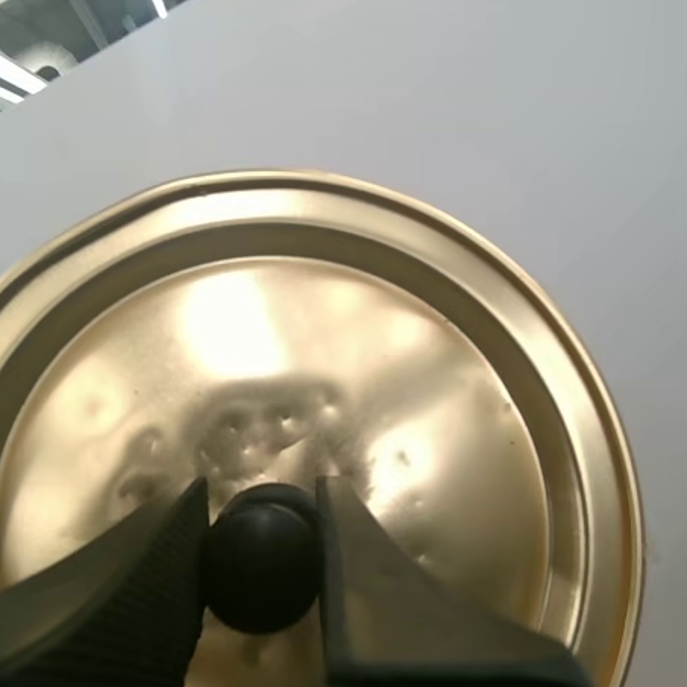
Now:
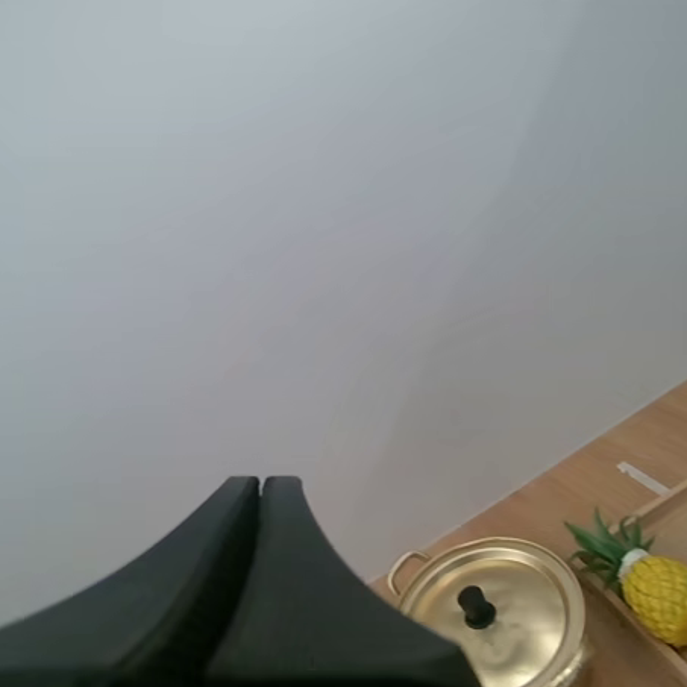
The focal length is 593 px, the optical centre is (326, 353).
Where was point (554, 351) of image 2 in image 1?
out of view
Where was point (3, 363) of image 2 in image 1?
hidden
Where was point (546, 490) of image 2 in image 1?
out of view
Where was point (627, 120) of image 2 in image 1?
out of view
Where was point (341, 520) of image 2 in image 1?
out of view
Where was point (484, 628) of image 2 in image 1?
out of view
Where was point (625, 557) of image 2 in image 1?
out of view
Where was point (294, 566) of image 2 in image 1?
on the gripper
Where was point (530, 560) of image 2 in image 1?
out of view
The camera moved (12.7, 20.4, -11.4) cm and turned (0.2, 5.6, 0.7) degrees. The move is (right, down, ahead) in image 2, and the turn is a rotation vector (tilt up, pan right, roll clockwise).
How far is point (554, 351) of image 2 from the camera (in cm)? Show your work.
Same point in image 1: out of view, so can't triangulate
Estimated depth ≈ 67.9 cm
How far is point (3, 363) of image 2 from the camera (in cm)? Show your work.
Same point in image 1: hidden, so can't triangulate
Estimated depth ≈ 54.1 cm
